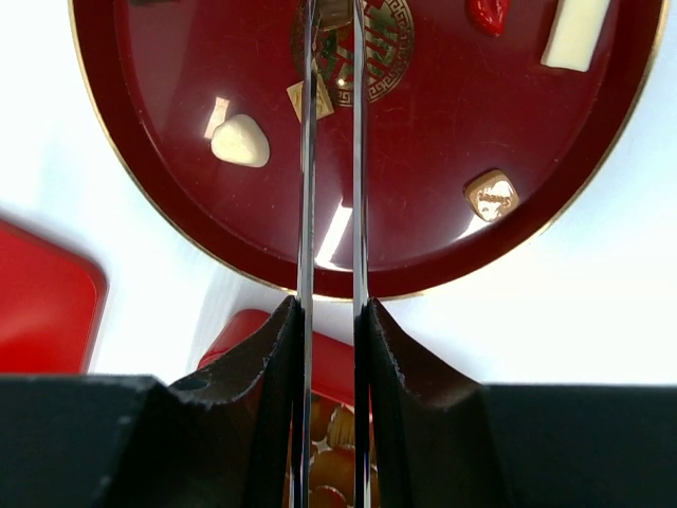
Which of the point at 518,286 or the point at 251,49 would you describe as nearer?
the point at 251,49

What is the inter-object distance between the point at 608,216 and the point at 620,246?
0.85 inches

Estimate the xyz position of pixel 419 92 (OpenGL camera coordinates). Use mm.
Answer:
(45, 92, -236)

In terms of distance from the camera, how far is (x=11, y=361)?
338 mm

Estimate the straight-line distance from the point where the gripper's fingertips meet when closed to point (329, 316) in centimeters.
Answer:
14.8

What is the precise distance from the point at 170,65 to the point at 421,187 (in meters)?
0.17

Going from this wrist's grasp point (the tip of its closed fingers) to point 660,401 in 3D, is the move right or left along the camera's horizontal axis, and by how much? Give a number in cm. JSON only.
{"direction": "right", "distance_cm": 2.9}

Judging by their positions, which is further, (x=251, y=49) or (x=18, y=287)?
(x=18, y=287)

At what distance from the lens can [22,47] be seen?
9.97 inches

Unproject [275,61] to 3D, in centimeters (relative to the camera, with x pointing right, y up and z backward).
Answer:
(-3.7, 11.0, -23.8)

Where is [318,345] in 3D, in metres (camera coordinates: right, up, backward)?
(-0.015, -0.064, -0.287)

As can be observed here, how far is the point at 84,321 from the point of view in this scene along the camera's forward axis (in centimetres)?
31.3

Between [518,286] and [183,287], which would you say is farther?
[183,287]

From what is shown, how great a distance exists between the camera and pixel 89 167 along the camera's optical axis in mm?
276

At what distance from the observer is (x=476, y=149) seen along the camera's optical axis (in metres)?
0.24

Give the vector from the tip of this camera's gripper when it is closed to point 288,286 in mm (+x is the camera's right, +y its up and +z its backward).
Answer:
(-30, -3, -113)

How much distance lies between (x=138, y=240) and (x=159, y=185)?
56mm

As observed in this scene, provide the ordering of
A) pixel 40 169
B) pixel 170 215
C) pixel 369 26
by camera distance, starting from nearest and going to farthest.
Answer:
pixel 369 26 → pixel 170 215 → pixel 40 169

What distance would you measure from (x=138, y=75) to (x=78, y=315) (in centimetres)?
18.5

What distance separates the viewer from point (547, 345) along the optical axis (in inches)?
11.17

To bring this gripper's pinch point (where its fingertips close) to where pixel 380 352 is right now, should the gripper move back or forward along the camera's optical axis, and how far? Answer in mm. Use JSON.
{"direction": "back", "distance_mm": 58}

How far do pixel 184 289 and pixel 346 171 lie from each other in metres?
0.15

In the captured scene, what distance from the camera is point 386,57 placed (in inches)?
9.08

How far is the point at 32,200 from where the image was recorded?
288 mm

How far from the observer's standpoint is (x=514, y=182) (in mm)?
245

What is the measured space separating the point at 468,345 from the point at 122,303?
0.26m

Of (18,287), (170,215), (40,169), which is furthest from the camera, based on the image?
(18,287)
